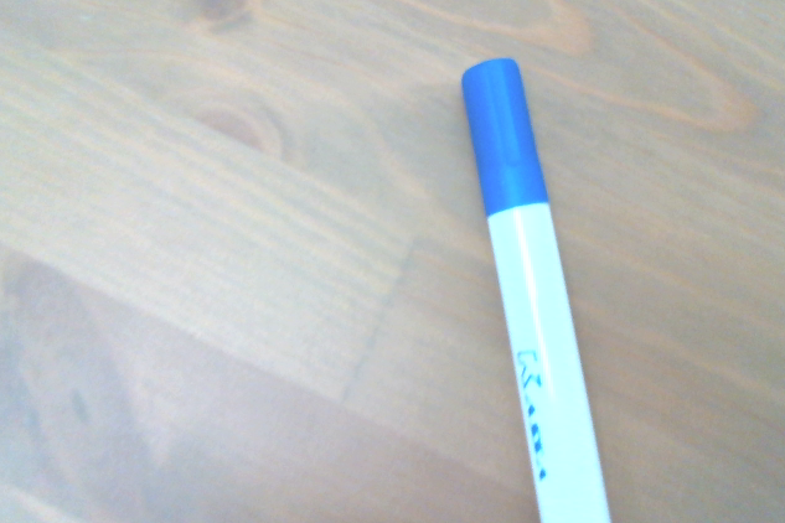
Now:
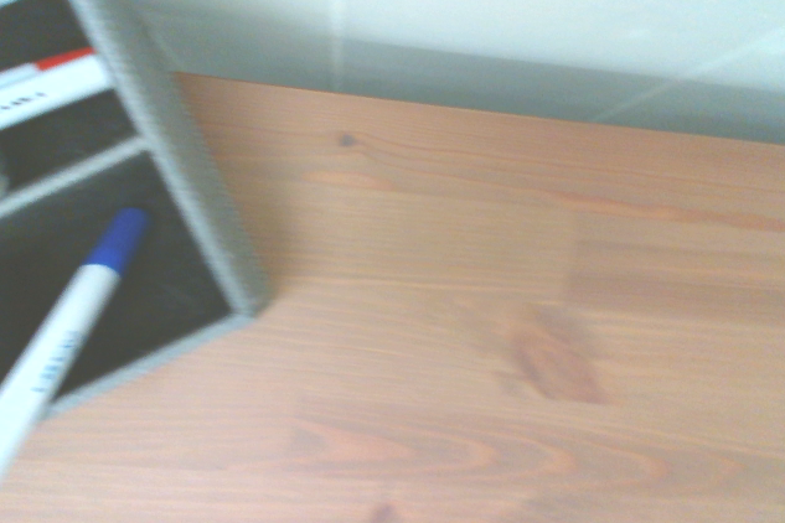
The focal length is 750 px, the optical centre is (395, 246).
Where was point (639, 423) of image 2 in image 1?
out of view
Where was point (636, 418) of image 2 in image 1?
out of view
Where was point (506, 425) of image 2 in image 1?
out of view
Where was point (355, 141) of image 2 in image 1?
out of view
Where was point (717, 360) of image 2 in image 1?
out of view
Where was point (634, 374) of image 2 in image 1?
out of view
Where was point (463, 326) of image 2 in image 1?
out of view
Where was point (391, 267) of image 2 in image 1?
out of view
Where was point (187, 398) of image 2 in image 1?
out of view
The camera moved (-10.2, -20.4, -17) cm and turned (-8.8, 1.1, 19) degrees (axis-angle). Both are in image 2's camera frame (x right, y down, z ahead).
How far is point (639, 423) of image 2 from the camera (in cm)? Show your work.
Same point in image 1: out of view, so can't triangulate
Depth ~ 35.6 cm
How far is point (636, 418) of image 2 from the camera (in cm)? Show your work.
Same point in image 1: out of view, so can't triangulate
Depth ~ 35.6 cm
